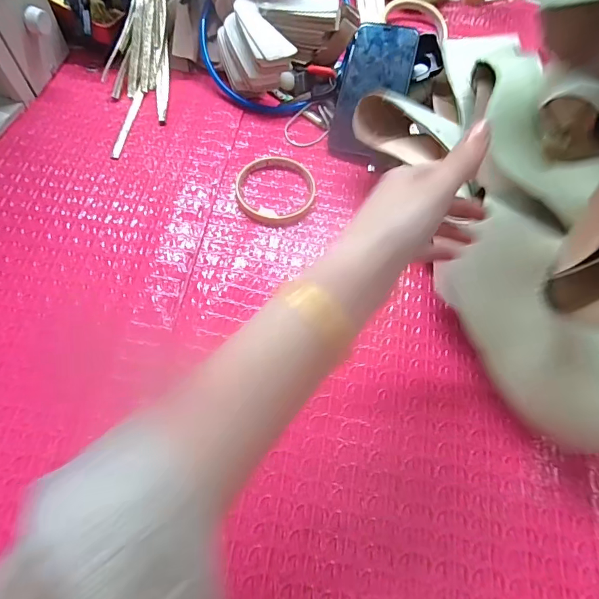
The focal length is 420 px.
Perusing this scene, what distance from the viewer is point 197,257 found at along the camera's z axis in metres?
0.412

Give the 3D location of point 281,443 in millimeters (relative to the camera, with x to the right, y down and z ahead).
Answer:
(-14, 115, 343)

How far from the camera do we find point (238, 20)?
18.06 inches

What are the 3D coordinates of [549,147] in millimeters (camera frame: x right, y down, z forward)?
(220, -134, 363)

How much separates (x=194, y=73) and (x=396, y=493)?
0.527m

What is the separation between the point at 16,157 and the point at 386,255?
45.3 centimetres

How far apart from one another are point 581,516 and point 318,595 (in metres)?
0.210

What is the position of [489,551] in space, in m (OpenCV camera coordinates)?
(0.140, 0.185, 0.317)

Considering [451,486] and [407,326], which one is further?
[407,326]

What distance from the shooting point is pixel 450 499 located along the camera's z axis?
33.2cm

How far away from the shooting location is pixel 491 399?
365 millimetres

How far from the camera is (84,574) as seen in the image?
0.503ft

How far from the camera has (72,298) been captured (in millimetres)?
387

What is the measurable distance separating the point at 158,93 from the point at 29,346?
0.329 metres

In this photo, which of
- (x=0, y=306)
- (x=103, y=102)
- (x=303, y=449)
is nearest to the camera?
(x=303, y=449)

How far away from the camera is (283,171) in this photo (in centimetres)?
46.8

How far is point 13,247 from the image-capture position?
406 millimetres

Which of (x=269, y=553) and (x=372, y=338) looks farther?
(x=372, y=338)

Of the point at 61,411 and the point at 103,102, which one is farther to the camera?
the point at 103,102

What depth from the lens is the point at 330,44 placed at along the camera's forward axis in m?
0.497

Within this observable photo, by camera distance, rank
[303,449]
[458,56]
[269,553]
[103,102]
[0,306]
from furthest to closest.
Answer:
[103,102]
[458,56]
[0,306]
[303,449]
[269,553]

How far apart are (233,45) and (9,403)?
1.392 ft

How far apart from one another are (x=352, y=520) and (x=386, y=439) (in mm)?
65
